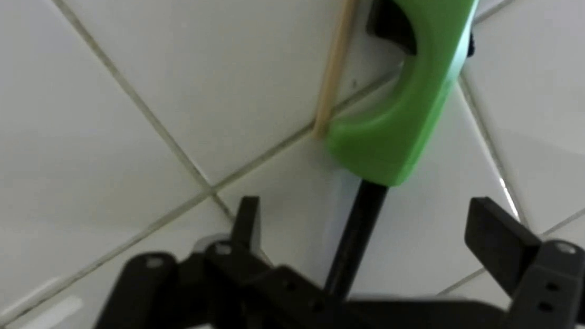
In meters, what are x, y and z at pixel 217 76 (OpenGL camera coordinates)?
(-0.028, 0.033, -0.146)

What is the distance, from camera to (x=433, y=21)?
0.128 metres

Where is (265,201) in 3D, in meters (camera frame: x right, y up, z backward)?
(-0.012, -0.016, -0.166)

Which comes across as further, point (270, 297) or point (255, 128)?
point (255, 128)

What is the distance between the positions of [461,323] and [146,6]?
0.137 m

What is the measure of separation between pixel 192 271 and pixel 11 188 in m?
0.092

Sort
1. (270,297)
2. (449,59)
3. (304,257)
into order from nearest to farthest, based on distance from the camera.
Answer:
(270,297) < (449,59) < (304,257)

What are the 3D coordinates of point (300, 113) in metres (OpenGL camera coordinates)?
(0.003, 0.020, -0.155)

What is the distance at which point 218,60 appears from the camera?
145 millimetres

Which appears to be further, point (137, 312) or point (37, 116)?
point (37, 116)

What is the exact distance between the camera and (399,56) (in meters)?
0.152

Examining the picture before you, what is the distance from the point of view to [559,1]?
153 mm

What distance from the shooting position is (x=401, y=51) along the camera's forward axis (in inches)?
5.98

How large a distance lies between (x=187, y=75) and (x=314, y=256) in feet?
0.316

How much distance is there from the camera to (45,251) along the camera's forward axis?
0.161 metres

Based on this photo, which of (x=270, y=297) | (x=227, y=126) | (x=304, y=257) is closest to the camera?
(x=270, y=297)

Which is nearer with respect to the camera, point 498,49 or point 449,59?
point 449,59

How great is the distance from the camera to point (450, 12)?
0.415ft

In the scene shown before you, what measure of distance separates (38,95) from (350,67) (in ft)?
0.382

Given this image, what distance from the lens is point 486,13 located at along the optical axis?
0.151 m

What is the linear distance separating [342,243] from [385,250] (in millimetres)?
24

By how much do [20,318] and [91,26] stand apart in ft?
0.429

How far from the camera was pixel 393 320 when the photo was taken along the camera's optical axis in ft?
0.286
